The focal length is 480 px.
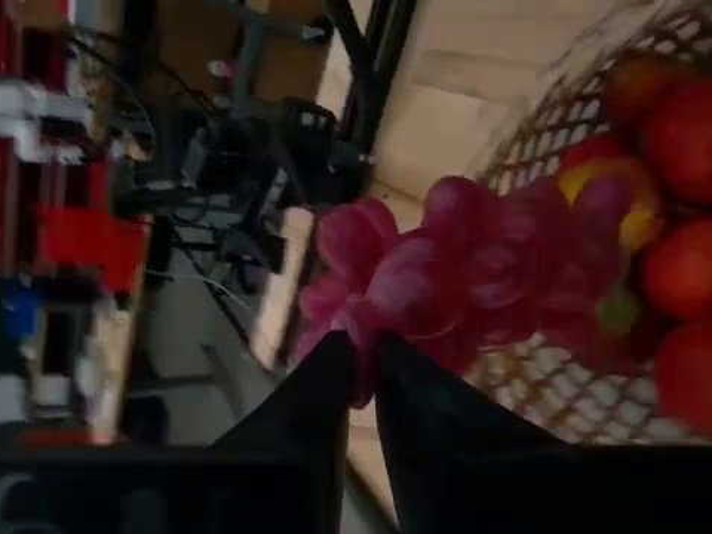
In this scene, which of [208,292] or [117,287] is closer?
[117,287]

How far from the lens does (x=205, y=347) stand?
369.2cm

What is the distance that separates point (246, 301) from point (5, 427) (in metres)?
3.440

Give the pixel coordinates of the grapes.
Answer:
(441,275)

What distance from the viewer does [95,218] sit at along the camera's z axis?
79.93 inches

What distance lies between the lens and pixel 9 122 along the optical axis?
1972mm

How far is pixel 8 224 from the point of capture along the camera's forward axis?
3.880 m

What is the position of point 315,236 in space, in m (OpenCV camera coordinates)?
(-0.072, -0.053, 0.831)

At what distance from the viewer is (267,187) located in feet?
1.568

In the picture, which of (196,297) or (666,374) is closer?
(666,374)

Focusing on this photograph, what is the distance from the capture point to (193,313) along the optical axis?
3.930 m

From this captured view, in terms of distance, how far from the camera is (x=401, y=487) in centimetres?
8.3

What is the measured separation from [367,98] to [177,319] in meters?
3.941

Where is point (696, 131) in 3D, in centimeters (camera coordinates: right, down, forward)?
(21.4, -8.6, 31.6)

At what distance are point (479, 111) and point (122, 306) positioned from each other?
2248 mm

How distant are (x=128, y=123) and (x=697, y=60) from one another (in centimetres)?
232.1

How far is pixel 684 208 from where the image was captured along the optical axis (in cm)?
33.4

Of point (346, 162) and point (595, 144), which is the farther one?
point (346, 162)
